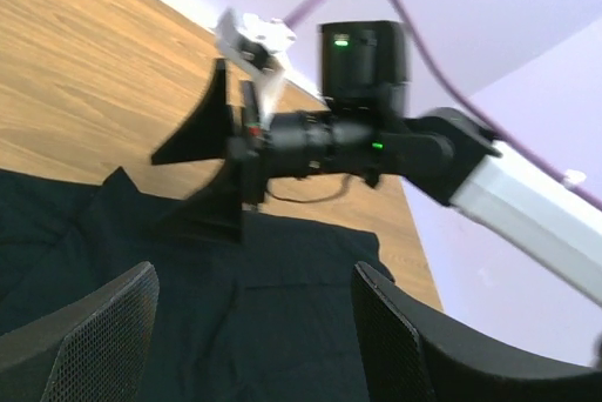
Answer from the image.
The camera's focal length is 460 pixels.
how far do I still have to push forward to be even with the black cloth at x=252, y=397 0.061 meters
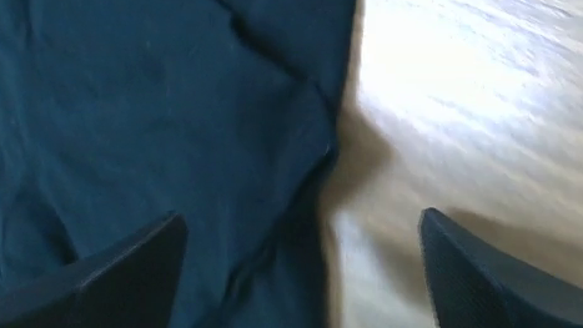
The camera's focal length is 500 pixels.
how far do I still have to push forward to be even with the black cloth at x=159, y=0 0.108 meters
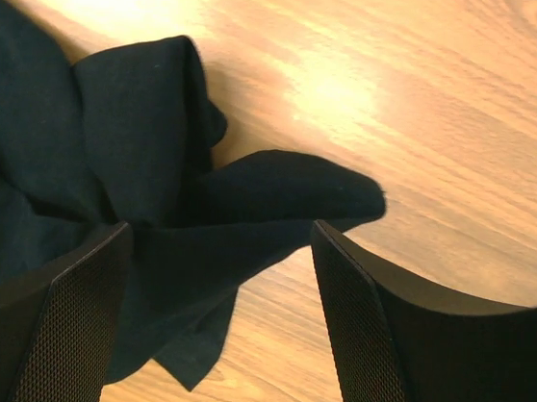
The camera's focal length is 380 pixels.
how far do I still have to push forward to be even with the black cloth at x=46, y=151 0.048 meters
